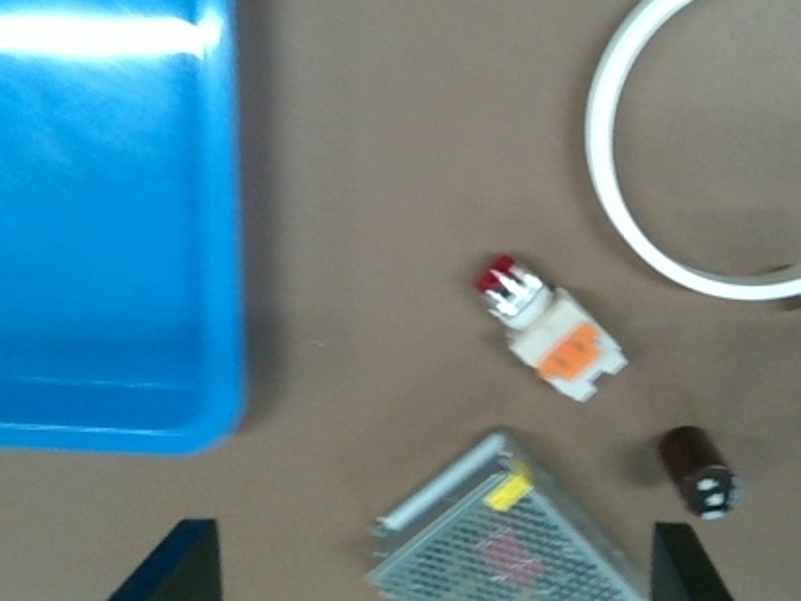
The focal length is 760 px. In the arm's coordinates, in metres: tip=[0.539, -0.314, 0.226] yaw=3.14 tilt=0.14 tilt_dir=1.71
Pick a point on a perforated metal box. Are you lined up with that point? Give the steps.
Perforated metal box: at (496, 563)
Spot straight below the gripper: (452, 299)
Offset right in the picture ≈ 0.018 m
Offset up in the picture ≈ -0.133 m
Picture right, in the arm's axes = (cos(yaw), sin(yaw)) = (cos(3.14), sin(3.14)) = (-1.000, 0.002)
Picture up, in the arm's axes = (-sin(yaw), cos(yaw)) = (-0.002, -1.000)
Move = offset right × picture right + offset up × picture up = 0.018 × (-1.000, 0.002) + (-0.133) × (-0.002, -1.000) = (-0.018, 0.133) m
Goal = tip + move = (0.539, -0.314) + (-0.018, 0.133) = (0.521, -0.181) m
Distance to move = √((-0.018)² + 0.133²) = 0.134 m
Lined up (within 0.02 m)? 0.134 ≥ 0.02, so no
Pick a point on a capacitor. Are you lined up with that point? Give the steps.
Capacitor: at (706, 485)
Spot straight below the gripper: (452, 299)
Offset right in the picture ≈ 0.122 m
Offset up in the picture ≈ -0.086 m
Picture right, in the arm's axes = (cos(yaw), sin(yaw)) = (cos(3.14), sin(3.14)) = (-1.000, 0.002)
Picture up, in the arm's axes = (-sin(yaw), cos(yaw)) = (-0.002, -1.000)
Move = offset right × picture right + offset up × picture up = 0.122 × (-1.000, 0.002) + (-0.086) × (-0.002, -1.000) = (-0.122, 0.086) m
Goal = tip + move = (0.539, -0.314) + (-0.122, 0.086) = (0.417, -0.228) m
Distance to move = √((-0.122)² + 0.086²) = 0.149 m
Lined up (within 0.02 m)? 0.149 ≥ 0.02, so no
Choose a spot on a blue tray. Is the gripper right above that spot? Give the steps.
Blue tray: at (51, 302)
Spot straight below the gripper: (452, 299)
Offset right in the picture ≈ -0.207 m
Offset up in the picture ≈ 0.005 m
Picture right, in the arm's axes = (cos(yaw), sin(yaw)) = (cos(3.14), sin(3.14)) = (-1.000, 0.002)
Picture up, in the arm's axes = (-sin(yaw), cos(yaw)) = (-0.002, -1.000)
Move = offset right × picture right + offset up × picture up = -0.207 × (-1.000, 0.002) + 0.005 × (-0.002, -1.000) = (0.207, -0.005) m
Goal = tip + move = (0.539, -0.314) + (0.207, -0.005) = (0.746, -0.319) m
Distance to move = √(0.207² + (-0.005)²) = 0.207 m
Lined up (within 0.02 m)? 0.207 ≥ 0.02, so no
